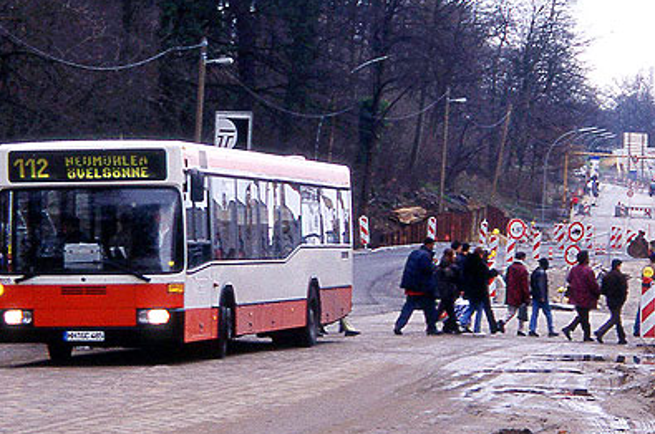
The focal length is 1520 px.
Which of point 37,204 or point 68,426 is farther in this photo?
point 37,204

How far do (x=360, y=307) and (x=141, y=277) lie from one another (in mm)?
27135

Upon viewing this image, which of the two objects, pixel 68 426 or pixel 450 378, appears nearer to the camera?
pixel 68 426

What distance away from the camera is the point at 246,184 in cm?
2492

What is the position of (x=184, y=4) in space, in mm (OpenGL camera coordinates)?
(-5354, 8012, -56600)

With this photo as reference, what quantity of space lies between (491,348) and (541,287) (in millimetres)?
6794

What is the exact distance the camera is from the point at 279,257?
26.4 m

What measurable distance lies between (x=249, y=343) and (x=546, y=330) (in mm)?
10984

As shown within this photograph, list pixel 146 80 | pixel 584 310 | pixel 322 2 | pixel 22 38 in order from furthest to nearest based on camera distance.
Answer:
pixel 322 2 → pixel 146 80 → pixel 22 38 → pixel 584 310

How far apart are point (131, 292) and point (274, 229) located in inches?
215

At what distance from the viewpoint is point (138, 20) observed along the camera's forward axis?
56.6m

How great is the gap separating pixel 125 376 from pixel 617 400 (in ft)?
20.4

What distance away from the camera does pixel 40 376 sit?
62.8 ft

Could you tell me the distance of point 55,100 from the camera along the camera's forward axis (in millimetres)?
46666

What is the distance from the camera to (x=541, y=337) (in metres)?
35.0

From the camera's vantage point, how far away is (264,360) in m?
23.9

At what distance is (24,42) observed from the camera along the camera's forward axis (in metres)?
39.8

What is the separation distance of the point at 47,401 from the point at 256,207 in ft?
31.6

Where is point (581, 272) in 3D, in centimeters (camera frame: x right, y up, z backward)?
(546, -119, -3329)

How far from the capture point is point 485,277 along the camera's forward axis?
114 feet

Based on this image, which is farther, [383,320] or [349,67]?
[349,67]

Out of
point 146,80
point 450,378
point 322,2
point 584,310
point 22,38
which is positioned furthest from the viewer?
point 322,2

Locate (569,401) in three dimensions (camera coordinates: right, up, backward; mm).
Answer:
(2867, -2194, -18383)
